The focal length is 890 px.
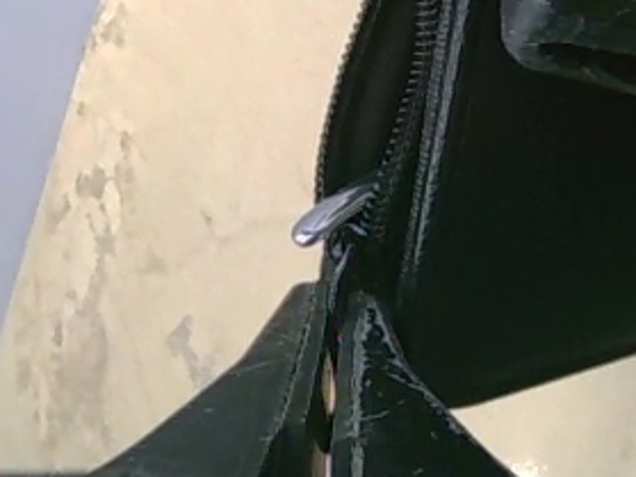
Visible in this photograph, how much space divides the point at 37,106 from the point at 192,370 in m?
0.292

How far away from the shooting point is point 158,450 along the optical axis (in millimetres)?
83

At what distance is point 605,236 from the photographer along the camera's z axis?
15.0 centimetres

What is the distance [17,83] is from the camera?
0.739 meters

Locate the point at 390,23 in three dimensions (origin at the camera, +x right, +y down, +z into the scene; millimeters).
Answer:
(10, -31, 125)

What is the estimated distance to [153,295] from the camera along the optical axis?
0.644 meters

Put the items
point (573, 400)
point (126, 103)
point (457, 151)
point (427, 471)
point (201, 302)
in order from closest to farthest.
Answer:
point (427, 471) < point (457, 151) < point (573, 400) < point (201, 302) < point (126, 103)

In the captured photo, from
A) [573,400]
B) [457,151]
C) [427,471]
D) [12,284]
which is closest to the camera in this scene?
[427,471]

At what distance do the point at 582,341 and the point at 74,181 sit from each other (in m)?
0.636

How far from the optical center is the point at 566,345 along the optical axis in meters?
0.160

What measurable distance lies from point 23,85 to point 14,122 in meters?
0.032

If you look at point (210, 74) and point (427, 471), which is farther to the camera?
point (210, 74)

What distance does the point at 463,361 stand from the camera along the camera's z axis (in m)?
0.147

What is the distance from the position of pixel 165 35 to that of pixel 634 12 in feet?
1.962

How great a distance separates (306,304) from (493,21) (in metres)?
0.048

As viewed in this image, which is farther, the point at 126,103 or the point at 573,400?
the point at 126,103

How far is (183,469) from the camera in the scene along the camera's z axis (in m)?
0.077

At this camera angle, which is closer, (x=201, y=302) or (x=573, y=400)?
(x=573, y=400)

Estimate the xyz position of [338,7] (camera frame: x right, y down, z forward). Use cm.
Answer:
(1.2, -13.8, 52.4)

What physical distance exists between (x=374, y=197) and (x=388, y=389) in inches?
1.70

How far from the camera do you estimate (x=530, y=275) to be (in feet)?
0.478

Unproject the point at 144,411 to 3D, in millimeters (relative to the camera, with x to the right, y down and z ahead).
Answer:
(-119, 119, 639)

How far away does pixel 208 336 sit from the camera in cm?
59.2
